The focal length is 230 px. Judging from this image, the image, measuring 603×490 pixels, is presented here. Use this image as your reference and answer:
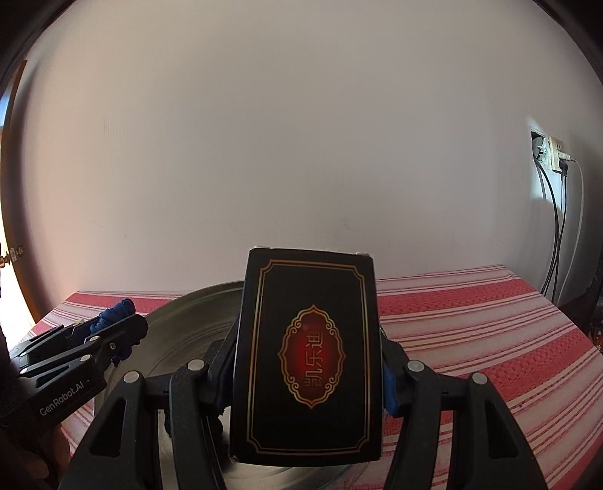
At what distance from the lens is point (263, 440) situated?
0.06 metres

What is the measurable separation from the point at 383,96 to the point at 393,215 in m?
0.17

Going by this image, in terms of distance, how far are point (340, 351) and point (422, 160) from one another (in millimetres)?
304

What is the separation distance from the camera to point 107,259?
363 millimetres

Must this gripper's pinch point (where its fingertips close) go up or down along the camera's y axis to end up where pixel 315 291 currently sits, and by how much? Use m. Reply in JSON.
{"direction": "up", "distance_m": 0.024}

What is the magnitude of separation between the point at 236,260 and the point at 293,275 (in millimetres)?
268

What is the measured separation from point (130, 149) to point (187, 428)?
1.383 feet

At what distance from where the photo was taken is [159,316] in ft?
0.70

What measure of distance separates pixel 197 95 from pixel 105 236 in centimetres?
32.4

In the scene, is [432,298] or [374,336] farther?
[432,298]

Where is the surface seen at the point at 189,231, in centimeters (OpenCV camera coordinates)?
(-17.5, -4.6, 33.2)

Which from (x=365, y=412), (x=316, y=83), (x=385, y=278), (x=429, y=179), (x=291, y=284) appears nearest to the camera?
(x=365, y=412)

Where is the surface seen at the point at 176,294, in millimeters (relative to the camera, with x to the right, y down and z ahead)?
(-225, 61, 374)

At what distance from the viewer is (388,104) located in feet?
0.82

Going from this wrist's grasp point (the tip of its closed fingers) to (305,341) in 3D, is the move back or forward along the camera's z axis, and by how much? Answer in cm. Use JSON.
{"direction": "back", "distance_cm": 4.7}

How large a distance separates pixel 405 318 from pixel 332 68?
1.117 ft

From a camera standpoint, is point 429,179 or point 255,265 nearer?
point 255,265

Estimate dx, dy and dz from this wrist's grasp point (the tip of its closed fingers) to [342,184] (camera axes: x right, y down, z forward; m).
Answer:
(0.054, -0.138, 0.168)

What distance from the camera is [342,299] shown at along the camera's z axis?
0.298 feet

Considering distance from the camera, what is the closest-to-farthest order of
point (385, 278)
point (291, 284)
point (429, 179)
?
point (291, 284) < point (429, 179) < point (385, 278)

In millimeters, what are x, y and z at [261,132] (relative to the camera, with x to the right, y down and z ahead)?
(-54, -173, 276)

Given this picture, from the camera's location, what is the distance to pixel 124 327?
4.85 inches

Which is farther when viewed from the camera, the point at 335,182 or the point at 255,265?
the point at 335,182

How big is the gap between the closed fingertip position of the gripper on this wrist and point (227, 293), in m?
0.15

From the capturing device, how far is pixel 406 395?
6.6cm

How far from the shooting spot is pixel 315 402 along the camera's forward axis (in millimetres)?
72

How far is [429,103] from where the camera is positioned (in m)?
0.24
